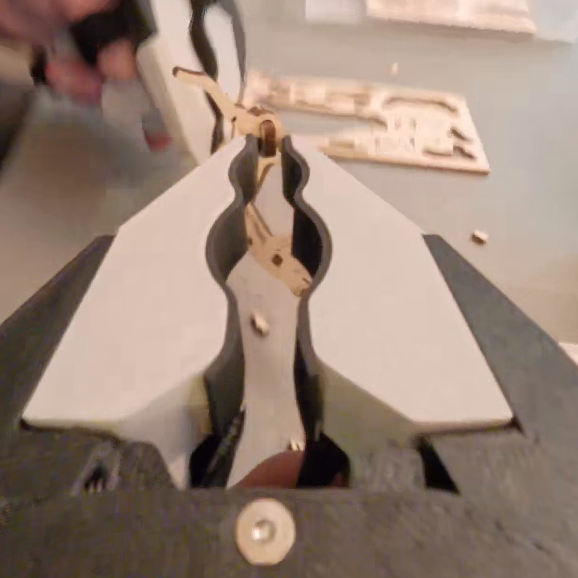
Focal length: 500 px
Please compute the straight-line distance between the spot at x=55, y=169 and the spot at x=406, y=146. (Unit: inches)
About 8.7 in

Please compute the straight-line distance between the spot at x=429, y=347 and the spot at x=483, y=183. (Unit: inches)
About 10.4 in

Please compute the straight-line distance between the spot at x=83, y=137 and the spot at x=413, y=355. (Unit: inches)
About 11.5 in

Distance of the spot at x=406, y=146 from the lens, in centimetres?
About 32.0 cm

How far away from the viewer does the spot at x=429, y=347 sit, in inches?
About 3.0 in

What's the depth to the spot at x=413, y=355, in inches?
About 3.0 in

